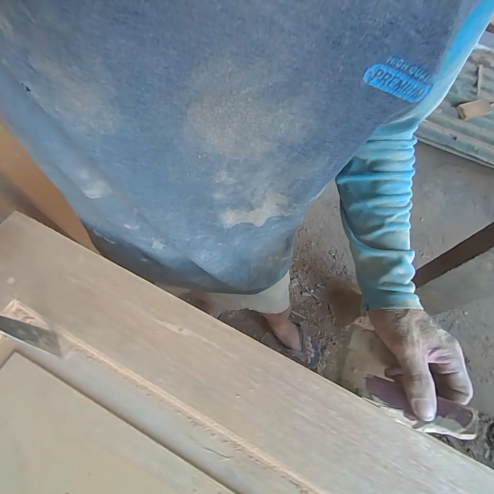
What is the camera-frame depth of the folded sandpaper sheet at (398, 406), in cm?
28.9
